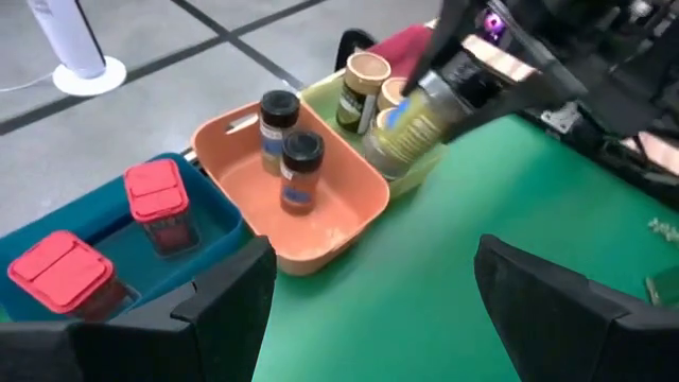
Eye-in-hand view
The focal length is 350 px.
Is the red-topped box at (x=65, y=274) less or more of a hazard to an arm working on the left side of the view than to one on the right?
Answer: More.
If the camera had to face away from the red-topped box at (x=65, y=274), which way would it rotate, left or right?
Answer: Right.
